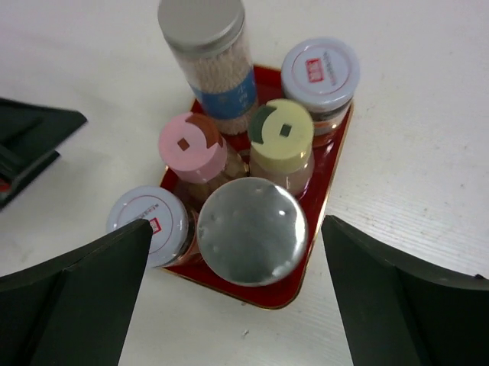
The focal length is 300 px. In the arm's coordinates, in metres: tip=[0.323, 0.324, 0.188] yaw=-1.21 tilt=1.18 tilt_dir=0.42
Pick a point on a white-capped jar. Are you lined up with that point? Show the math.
White-capped jar: at (319, 74)
Where the gripper would land if lowered straight down: (239, 228)
Offset right in the picture ≈ 0.056 m
Offset up in the picture ≈ 0.126 m
Picture right, in the arm's axes = (cos(yaw), sin(yaw)) = (cos(-1.21), sin(-1.21)) = (0.353, -0.936)
Picture up, in the arm's axes = (-sin(yaw), cos(yaw)) = (0.936, 0.353)
Move = offset right · picture right + offset up · picture up = 0.056 · (0.353, -0.936) + 0.126 · (0.936, 0.353) = (0.138, -0.008) m
New position = tip + move = (0.323, 0.324) + (0.138, -0.008) = (0.461, 0.316) m
Distance to move = √(0.138² + (-0.008)²) = 0.138 m
Lined up (within 0.02 m)? 0.138 ≥ 0.02, so no
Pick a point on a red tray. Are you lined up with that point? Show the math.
Red tray: at (277, 295)
Where the gripper would land if lowered straight down: (239, 228)
Offset right in the picture ≈ 0.013 m
Offset up in the picture ≈ -0.040 m
Picture right, in the arm's axes = (cos(yaw), sin(yaw)) = (cos(-1.21), sin(-1.21)) = (0.353, -0.936)
Picture up, in the arm's axes = (-sin(yaw), cos(yaw)) = (0.936, 0.353)
Move = offset right · picture right + offset up · picture up = 0.013 · (0.353, -0.936) + (-0.040) · (0.936, 0.353) = (-0.033, -0.026) m
New position = tip + move = (0.323, 0.324) + (-0.033, -0.026) = (0.290, 0.298) m
Distance to move = √((-0.033)² + (-0.026)²) = 0.042 m
Lined up (within 0.02 m)? 0.042 ≥ 0.02, so no
